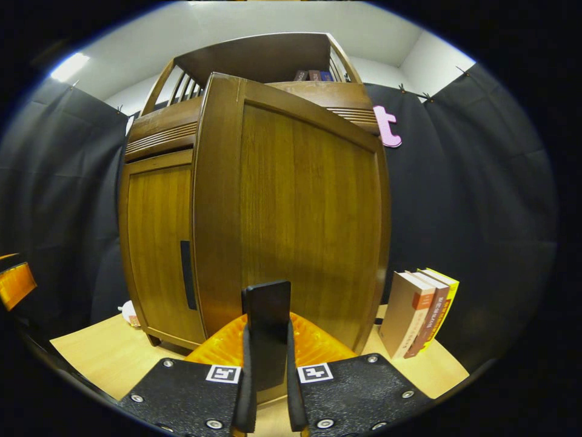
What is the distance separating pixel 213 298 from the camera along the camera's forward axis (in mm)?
143

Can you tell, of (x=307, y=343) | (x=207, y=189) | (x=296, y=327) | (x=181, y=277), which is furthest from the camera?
(x=181, y=277)

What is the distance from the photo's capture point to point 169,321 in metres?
0.341

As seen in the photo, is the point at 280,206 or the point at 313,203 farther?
the point at 313,203

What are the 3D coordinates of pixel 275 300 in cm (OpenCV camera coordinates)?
(-0.9, 6.4, 12.2)

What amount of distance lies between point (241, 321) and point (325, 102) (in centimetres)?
40.3

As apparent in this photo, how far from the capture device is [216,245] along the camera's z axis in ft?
0.487

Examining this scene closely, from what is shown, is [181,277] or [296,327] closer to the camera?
[296,327]

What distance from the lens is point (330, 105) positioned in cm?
30.7

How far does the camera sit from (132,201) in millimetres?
342

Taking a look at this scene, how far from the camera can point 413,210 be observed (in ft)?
2.716

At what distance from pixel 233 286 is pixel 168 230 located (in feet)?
0.900

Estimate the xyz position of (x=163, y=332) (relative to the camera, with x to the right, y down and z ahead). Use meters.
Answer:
(-0.328, 0.349, 0.344)

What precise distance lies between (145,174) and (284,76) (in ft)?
2.438

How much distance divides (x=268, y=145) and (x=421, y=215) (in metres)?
0.940

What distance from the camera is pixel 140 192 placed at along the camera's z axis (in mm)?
342

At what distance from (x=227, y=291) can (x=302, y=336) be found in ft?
0.263

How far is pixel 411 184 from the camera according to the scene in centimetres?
83.0

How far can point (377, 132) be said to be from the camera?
0.296 m

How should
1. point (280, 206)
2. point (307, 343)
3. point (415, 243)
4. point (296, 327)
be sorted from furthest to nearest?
point (415, 243), point (280, 206), point (296, 327), point (307, 343)

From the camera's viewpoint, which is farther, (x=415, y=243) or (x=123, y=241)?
(x=415, y=243)

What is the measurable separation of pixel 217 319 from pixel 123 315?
69.5 centimetres

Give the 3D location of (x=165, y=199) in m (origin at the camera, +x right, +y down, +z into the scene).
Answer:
(-0.257, -0.047, 0.338)
